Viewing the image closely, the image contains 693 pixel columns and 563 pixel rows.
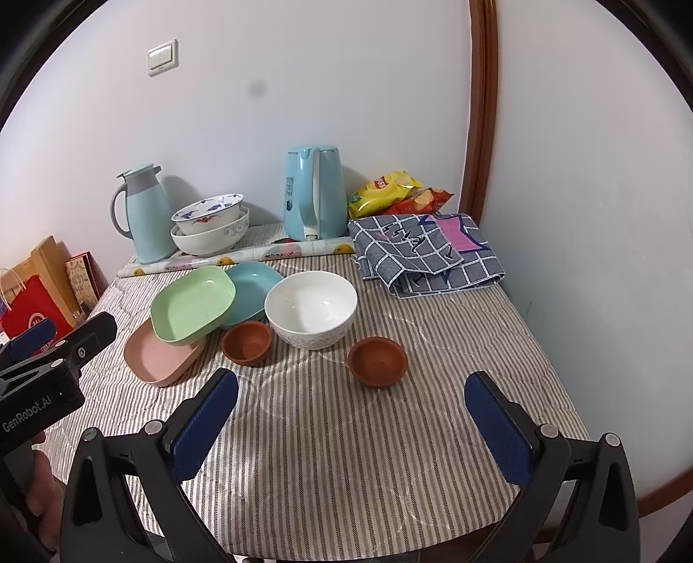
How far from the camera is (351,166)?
0.615 meters

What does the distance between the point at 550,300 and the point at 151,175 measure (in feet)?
3.056

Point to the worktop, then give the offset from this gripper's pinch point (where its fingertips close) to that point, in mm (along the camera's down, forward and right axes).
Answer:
(390, 455), offset (133, 116, 39)

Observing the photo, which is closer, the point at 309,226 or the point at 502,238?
the point at 309,226

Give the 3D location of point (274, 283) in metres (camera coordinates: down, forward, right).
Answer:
(-0.020, 0.439, -0.132)

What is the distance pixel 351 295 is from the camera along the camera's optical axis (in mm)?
359

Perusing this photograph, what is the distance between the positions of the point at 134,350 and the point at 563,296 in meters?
0.773

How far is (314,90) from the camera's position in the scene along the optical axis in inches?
19.02

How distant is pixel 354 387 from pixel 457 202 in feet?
2.084

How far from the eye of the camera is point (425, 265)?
1.507ft

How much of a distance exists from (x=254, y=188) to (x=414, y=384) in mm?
586

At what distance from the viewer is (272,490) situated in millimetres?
211

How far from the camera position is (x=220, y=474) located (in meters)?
0.215

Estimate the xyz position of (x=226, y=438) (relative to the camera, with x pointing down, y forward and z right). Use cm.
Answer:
(16.4, 24.9, -14.4)

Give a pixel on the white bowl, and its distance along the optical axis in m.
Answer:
(311, 309), 0.389 m

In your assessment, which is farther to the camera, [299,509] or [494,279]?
[494,279]

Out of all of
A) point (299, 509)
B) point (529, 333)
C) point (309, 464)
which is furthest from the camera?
point (529, 333)

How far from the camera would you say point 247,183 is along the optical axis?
0.598m

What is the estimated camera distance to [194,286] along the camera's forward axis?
0.393 m
